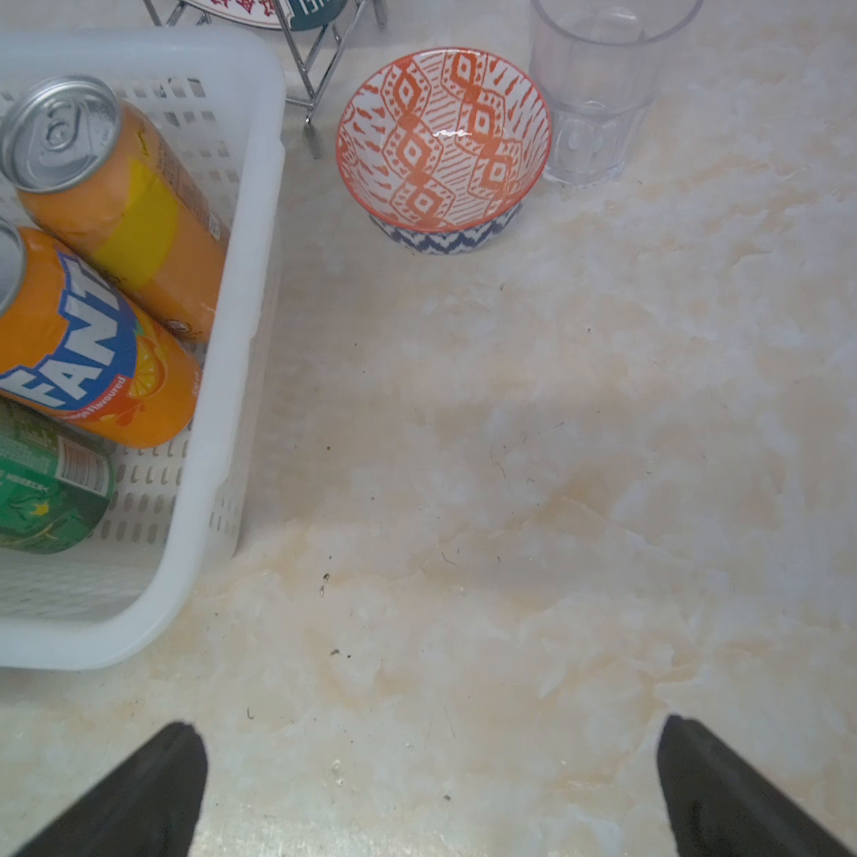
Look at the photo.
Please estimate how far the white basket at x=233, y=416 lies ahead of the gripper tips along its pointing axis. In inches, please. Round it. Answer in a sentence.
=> Only counting the approach direction, the white basket at x=233, y=416 is forward of the fingertip plane by 4 in.
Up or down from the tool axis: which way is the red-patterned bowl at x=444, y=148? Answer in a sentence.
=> In gripper coordinates, the vertical direction toward the red-patterned bowl at x=444, y=148 is up.
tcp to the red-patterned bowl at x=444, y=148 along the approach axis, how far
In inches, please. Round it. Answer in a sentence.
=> Along the gripper's pointing direction, the red-patterned bowl at x=444, y=148 lies ahead of the fingertips by 11 in.
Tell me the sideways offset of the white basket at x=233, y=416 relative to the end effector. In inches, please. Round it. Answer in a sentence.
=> Compared with the fingertips, the white basket at x=233, y=416 sits off to the side by 3 in left.
